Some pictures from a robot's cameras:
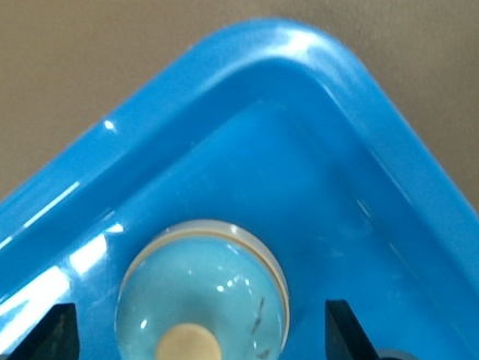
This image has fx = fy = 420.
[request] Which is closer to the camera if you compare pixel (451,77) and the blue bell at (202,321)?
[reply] the blue bell at (202,321)
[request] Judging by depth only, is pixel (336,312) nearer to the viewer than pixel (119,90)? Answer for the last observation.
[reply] yep
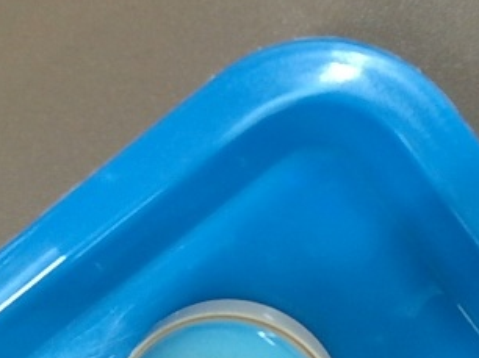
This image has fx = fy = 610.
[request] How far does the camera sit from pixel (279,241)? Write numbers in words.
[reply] seven inches
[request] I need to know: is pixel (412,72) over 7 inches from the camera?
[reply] nope
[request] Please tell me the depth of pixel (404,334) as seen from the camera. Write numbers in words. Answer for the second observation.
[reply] six inches
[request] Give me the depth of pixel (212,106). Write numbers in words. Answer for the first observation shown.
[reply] six inches
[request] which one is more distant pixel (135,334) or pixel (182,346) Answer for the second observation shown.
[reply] pixel (135,334)
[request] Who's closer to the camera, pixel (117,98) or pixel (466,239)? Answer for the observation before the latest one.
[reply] pixel (466,239)
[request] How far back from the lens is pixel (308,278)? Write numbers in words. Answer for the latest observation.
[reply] seven inches
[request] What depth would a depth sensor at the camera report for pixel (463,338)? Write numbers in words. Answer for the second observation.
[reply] six inches
